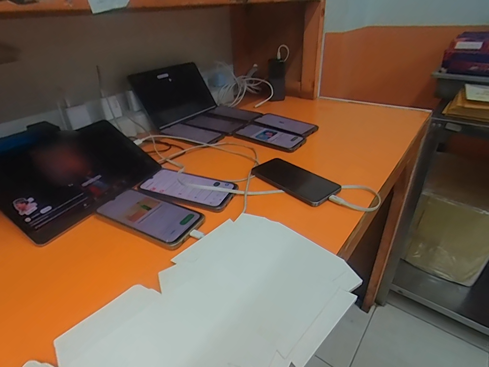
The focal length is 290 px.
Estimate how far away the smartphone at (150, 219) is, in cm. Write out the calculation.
Opposite edges: (100, 206), (188, 237)
Physical size parallel to the image plane ≈ 14.7 cm
Size in pixels = sqrt((188 - 100)^2 + (237 - 206)^2) = 93 px
Depth = focal length * physical size / size in pixels = 290 * 14.7 / 93 = 45.8 cm
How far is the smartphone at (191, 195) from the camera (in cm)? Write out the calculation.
Opposite edges: (147, 179), (230, 200)
Physical size parallel to the image plane ≈ 15.4 cm
Size in pixels = sqrt((230 - 147)^2 + (200 - 179)^2) = 86 px
Depth = focal length * physical size / size in pixels = 290 * 15.4 / 86 = 51.9 cm
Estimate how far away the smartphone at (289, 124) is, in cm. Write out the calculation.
Opposite edges: (257, 117), (314, 132)
Physical size parallel to the image plane ≈ 16.0 cm
Size in pixels = sqrt((314 - 257)^2 + (132 - 117)^2) = 59 px
Depth = focal length * physical size / size in pixels = 290 * 16.0 / 59 = 78.6 cm
